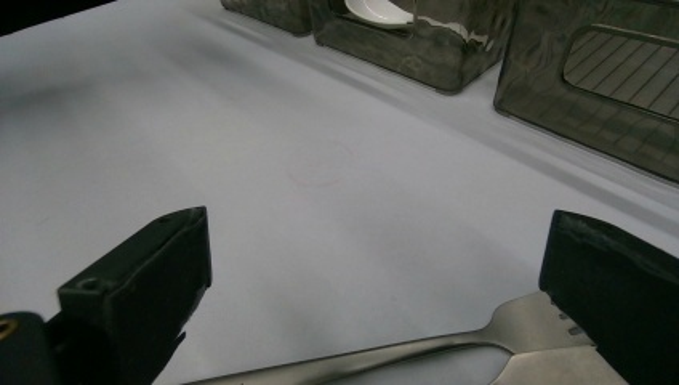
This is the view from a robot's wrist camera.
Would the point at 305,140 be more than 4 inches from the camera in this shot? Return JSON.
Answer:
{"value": true}
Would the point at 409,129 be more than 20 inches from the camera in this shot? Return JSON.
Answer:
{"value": false}
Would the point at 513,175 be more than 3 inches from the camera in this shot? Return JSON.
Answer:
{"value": true}
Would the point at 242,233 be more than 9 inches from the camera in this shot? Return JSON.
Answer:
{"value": false}
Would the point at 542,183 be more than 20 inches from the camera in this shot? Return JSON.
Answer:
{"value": false}
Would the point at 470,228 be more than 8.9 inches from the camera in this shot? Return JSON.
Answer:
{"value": false}
